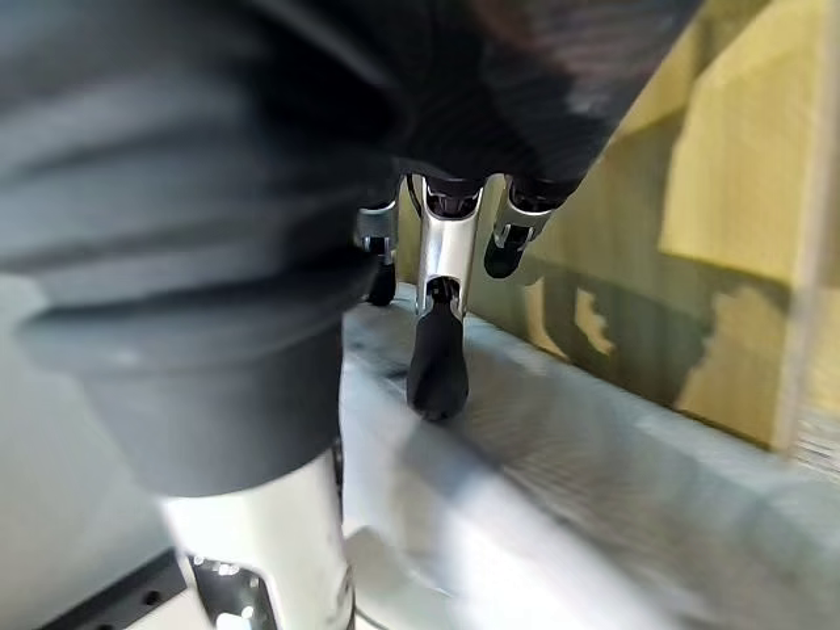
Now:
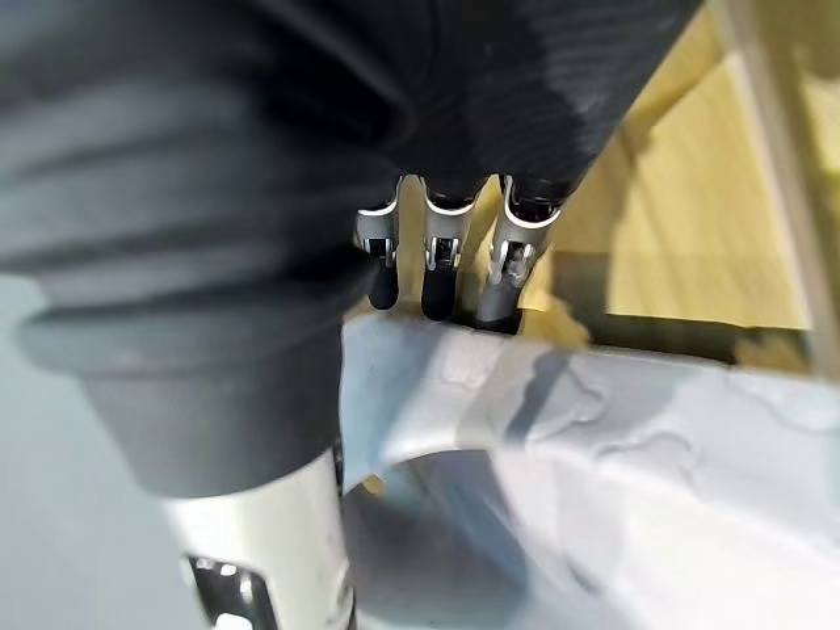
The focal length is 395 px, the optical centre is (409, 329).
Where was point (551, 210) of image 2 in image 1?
on the gripper
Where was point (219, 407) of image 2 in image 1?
on the gripper
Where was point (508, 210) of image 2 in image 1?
on the gripper
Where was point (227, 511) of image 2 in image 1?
on the gripper
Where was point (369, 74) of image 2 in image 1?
on the gripper
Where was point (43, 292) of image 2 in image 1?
on the gripper
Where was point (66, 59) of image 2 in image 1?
on the gripper
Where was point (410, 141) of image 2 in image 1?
on the gripper
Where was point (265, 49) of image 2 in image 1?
on the gripper
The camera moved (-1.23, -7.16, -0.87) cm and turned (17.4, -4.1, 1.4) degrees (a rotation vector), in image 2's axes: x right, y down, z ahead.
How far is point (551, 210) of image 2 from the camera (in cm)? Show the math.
In image 1: it moves with the camera, so can't triangulate
Depth ≈ 10.7 cm
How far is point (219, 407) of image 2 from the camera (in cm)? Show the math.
In image 1: it moves with the camera, so can't triangulate
Depth ≈ 4.8 cm
